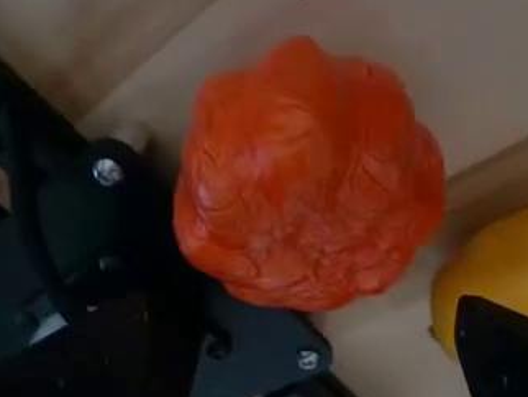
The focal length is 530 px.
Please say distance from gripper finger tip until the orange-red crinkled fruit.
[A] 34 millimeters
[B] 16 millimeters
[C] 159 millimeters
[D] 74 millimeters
[A]
